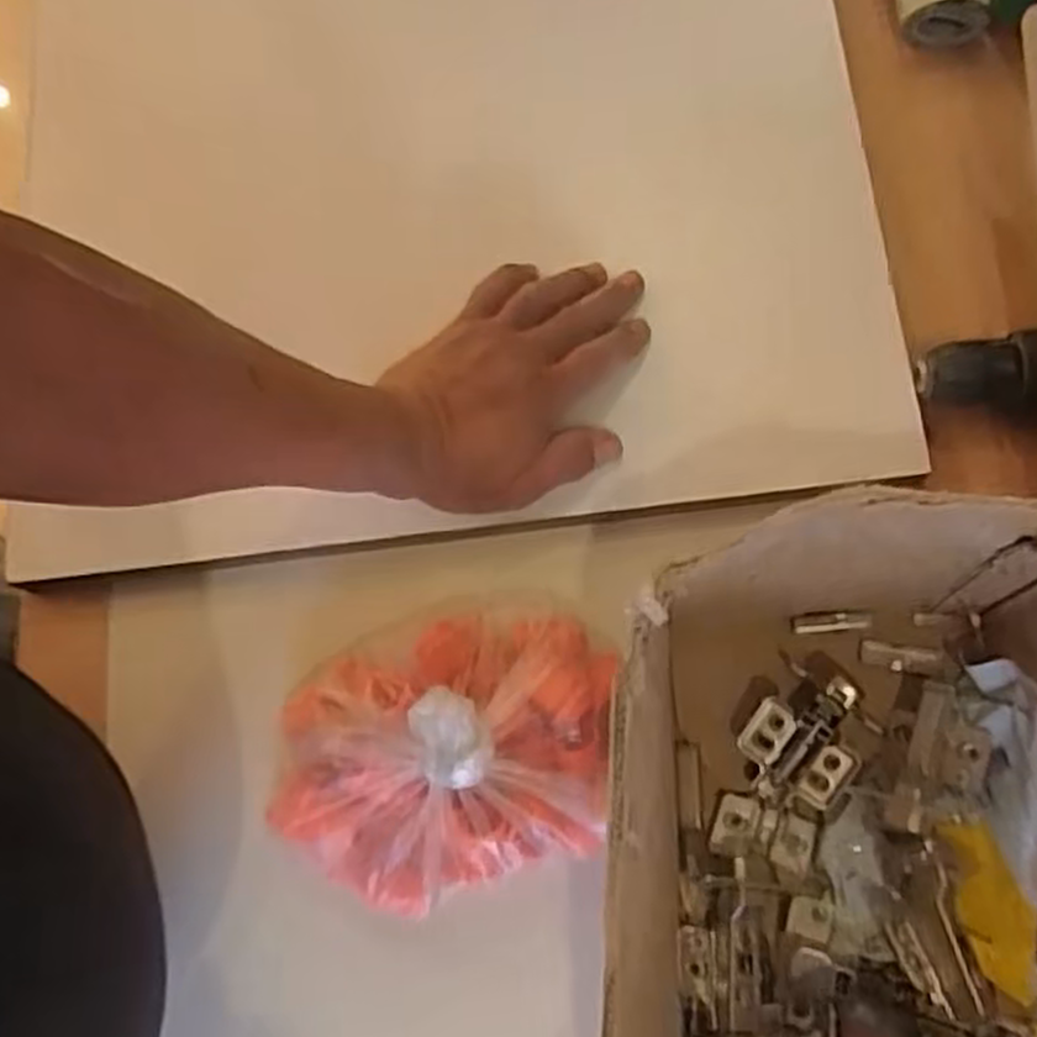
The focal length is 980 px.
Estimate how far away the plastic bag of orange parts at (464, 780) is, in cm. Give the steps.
Opposite edges: (277, 765), (609, 765)
Actual size: about 16.1 cm
Apparent size = 609 - 277 = 332 px
Distance from the camera = focal length * actual size / apparent size = 980 * 16.1 / 332 = 47.5 cm
